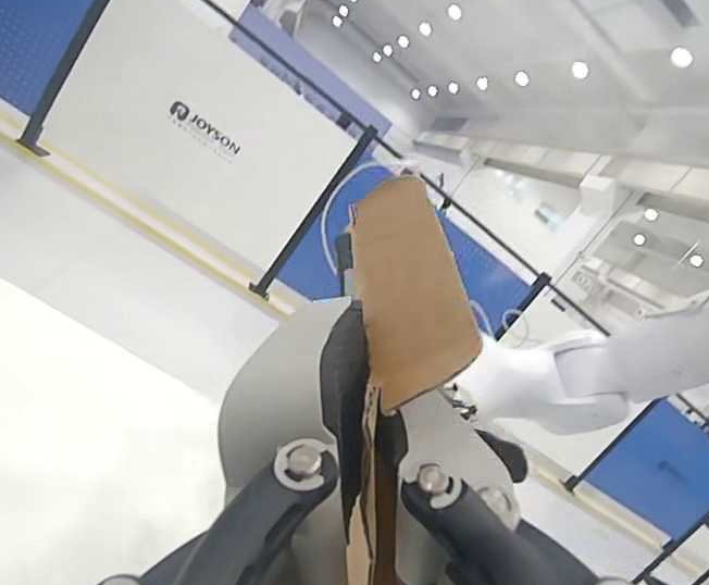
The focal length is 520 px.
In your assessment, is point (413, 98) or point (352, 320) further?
point (413, 98)

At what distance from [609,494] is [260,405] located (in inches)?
182.32

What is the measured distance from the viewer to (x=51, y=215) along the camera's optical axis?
7.743ft

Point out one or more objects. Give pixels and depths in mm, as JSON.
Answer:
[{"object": "carton", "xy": [413, 276], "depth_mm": 124}]

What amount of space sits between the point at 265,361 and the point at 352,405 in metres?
0.022

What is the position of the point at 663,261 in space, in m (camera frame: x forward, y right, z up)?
(6.026, 3.654, 0.376)

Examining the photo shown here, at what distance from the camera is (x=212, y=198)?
9.754 feet

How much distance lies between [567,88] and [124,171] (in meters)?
5.633

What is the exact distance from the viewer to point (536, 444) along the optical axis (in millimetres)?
3806

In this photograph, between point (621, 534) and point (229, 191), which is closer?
point (229, 191)

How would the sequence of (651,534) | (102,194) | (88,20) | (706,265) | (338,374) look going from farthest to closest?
1. (706,265)
2. (651,534)
3. (102,194)
4. (88,20)
5. (338,374)

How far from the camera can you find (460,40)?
6.848 m

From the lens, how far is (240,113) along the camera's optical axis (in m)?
2.813

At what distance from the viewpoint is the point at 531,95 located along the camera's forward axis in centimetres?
684.9

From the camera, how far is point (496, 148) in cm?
689.9

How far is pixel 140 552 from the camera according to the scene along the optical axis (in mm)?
403

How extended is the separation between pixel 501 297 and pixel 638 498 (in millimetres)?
2198

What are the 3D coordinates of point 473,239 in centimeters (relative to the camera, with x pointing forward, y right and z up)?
(318.1, 72.2, 31.7)
